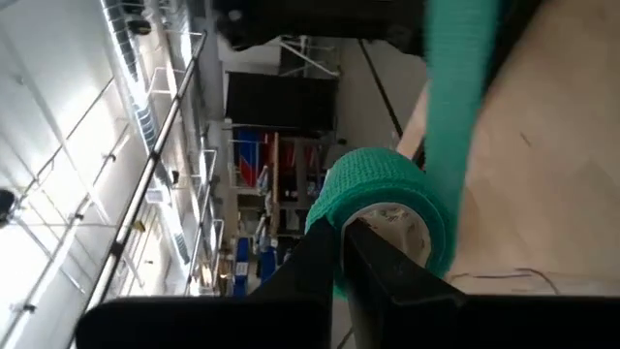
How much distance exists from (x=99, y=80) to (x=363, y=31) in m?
4.200

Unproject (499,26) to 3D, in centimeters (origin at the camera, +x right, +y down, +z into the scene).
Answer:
(27.1, -21.8, 44.8)

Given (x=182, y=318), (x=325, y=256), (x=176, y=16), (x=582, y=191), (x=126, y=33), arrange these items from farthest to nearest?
1. (x=176, y=16)
2. (x=126, y=33)
3. (x=582, y=191)
4. (x=325, y=256)
5. (x=182, y=318)

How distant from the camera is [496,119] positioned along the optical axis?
0.473 m

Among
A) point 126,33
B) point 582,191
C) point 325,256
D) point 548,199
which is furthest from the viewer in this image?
point 126,33

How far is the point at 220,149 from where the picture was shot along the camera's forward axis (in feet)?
17.807

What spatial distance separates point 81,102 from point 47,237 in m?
1.442

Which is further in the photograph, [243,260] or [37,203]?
[243,260]

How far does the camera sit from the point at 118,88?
3.945 m

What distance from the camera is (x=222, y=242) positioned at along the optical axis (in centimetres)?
558.1

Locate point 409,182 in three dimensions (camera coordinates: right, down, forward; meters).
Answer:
(0.031, 0.002, 0.101)

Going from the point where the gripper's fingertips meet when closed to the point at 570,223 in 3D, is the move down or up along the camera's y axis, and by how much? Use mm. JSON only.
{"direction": "down", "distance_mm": 33}

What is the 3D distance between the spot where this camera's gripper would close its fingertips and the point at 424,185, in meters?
0.032

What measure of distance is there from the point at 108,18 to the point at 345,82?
2999 millimetres

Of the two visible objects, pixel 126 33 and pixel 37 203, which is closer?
pixel 37 203

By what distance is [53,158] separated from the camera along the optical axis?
295.3cm

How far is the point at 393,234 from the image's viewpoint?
11.0 cm

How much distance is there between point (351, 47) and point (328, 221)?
4.595m

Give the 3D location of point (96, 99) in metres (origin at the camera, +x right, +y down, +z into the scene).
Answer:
(-2.480, -0.897, 3.566)

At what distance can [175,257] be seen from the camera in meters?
5.280

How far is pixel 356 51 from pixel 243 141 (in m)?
2.134

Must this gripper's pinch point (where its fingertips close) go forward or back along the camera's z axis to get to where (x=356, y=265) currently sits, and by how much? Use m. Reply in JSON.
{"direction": "back", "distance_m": 0.024}

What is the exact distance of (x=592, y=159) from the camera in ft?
1.082

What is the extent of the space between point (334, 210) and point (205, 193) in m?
5.710

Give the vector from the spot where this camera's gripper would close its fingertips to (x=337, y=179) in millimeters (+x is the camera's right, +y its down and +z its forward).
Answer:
(-1, -18, 1)

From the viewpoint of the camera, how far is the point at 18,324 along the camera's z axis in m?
2.555

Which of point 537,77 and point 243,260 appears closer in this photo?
point 537,77
